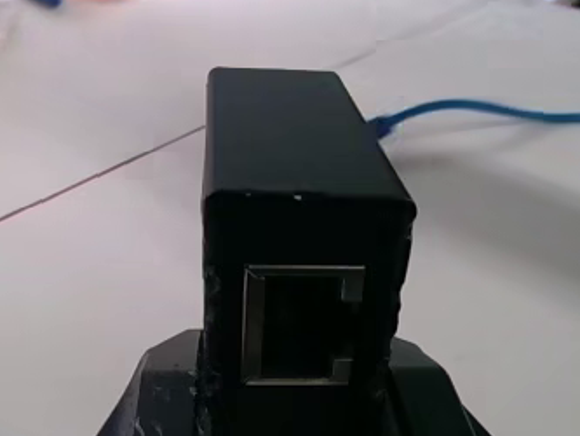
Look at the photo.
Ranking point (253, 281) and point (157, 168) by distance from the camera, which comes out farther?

point (157, 168)

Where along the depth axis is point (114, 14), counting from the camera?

~44.4cm

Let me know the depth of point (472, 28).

~53.9cm

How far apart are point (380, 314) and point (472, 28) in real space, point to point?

~50.3cm

